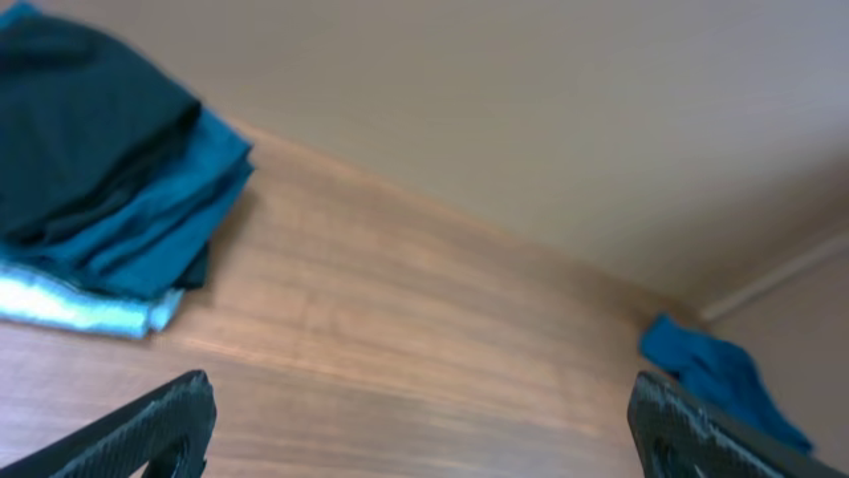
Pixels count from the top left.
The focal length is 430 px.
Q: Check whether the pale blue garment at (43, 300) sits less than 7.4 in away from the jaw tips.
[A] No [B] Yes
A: [A] No
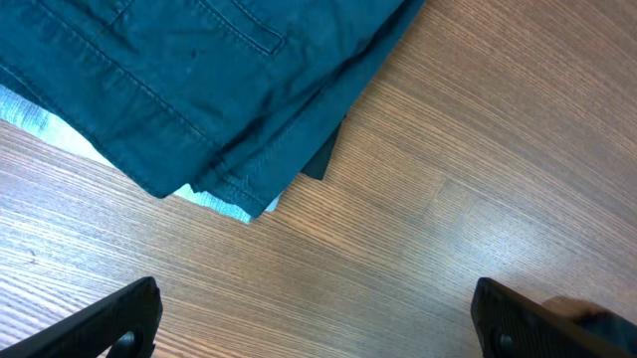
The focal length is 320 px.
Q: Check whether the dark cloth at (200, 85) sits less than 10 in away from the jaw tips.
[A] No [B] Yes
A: [B] Yes
